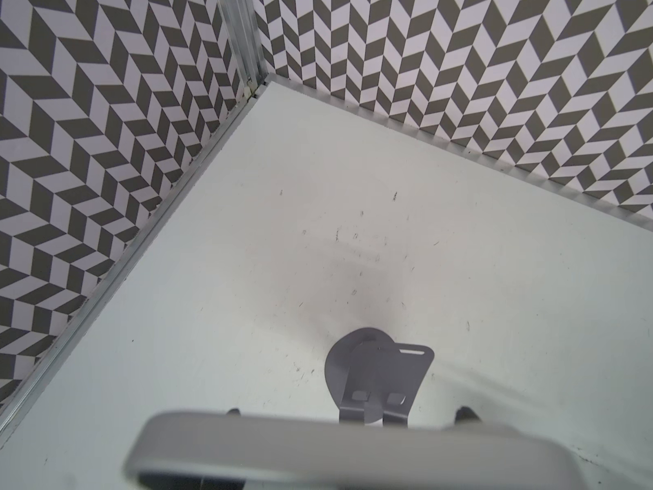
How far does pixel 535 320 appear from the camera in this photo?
299 mm

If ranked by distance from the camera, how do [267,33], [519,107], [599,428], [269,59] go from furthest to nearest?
[269,59] > [267,33] > [519,107] > [599,428]

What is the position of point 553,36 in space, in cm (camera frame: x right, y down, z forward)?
(23.0, -19.7, 28.3)

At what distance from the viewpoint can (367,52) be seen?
15.22 inches

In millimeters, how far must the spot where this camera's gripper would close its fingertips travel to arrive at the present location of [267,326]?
216

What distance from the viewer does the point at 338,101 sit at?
1.471ft

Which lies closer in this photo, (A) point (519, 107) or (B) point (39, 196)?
(B) point (39, 196)

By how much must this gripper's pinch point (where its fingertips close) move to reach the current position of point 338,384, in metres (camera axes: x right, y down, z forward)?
(0.010, 0.076, 0.180)

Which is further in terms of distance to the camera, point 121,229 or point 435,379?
point 121,229

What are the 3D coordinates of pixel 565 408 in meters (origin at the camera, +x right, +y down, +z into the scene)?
(0.248, 0.158, 0.261)

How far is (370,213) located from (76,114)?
0.320m

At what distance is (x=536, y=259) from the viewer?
330mm

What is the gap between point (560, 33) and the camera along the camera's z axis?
27.8 centimetres

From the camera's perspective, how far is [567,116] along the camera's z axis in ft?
1.073

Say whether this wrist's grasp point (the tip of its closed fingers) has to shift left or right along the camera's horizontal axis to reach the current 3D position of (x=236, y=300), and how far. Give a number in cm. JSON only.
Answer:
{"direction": "left", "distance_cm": 10.2}

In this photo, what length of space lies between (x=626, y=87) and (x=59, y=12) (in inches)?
20.92

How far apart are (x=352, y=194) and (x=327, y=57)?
20.5 cm

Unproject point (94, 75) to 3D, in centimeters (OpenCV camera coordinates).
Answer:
(-22.6, -15.2, 29.1)

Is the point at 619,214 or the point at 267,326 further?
the point at 619,214

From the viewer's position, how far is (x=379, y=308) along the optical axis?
0.303 metres

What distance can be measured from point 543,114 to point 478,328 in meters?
0.262

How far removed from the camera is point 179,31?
1.165ft

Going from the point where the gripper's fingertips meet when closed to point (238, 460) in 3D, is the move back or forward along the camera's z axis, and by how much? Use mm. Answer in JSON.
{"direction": "back", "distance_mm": 35}

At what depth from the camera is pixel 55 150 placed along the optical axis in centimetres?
28.0

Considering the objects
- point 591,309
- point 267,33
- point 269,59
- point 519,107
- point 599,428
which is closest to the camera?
point 599,428

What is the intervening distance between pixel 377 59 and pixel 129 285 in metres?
0.409

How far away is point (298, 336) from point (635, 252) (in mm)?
443
